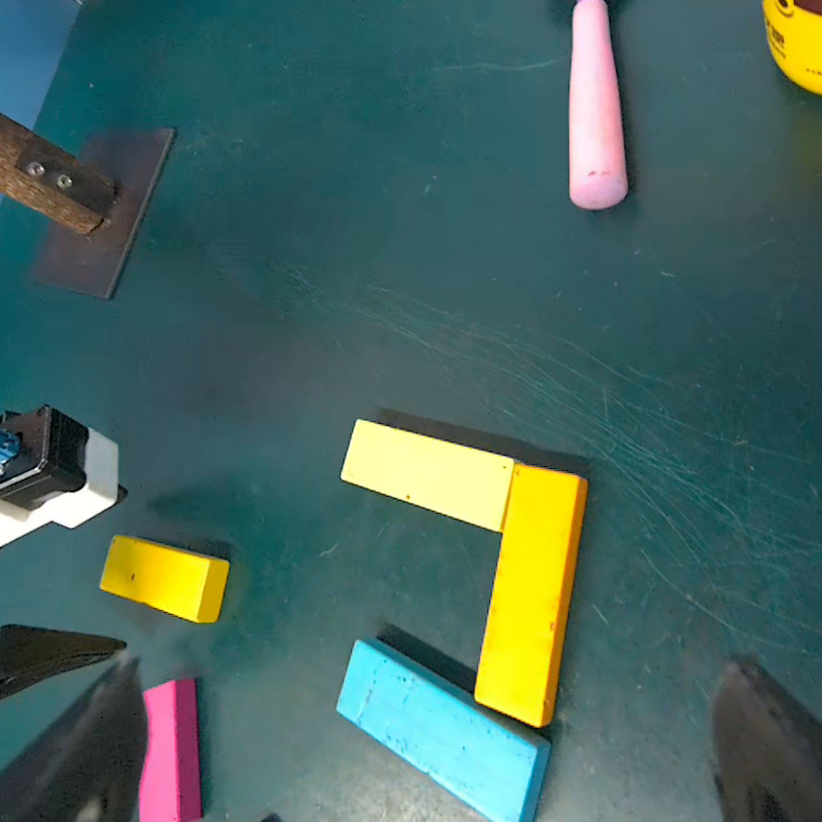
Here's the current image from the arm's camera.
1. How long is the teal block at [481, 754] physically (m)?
0.091 meters
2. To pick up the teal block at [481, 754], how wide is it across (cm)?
3.3 centimeters
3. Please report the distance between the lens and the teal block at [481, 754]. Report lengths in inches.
9.7 inches
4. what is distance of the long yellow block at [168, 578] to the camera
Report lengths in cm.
36.6 centimeters
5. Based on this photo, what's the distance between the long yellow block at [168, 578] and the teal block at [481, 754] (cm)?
20.5 centimeters
